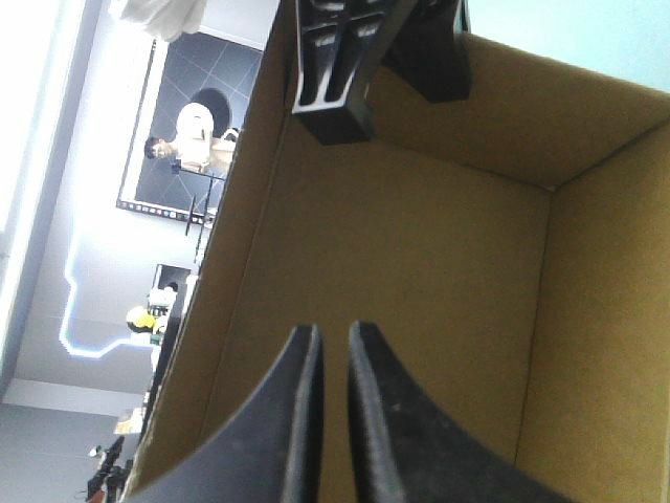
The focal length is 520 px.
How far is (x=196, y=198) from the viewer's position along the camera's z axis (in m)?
4.537

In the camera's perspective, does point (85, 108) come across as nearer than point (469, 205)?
No

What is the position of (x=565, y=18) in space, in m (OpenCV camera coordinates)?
(0.167, -0.148, 0.373)

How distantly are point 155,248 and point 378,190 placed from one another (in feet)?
14.625

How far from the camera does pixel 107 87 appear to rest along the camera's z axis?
4.203 metres

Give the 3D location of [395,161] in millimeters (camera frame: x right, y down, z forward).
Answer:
(35, -34, 279)

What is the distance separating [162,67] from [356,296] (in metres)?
4.370

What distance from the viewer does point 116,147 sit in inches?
167.88

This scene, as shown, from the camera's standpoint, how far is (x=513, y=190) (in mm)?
290

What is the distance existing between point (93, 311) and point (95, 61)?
2.036 meters

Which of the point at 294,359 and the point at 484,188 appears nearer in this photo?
the point at 294,359

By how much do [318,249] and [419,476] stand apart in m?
0.200

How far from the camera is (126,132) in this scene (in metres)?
4.276

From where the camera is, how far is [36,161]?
12.795 feet

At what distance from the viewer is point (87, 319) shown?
14.190 feet

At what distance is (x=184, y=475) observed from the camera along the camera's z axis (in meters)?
0.064

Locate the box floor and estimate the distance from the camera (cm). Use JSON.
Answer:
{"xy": [419, 263], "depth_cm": 27.1}

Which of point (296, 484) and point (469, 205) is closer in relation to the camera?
point (296, 484)
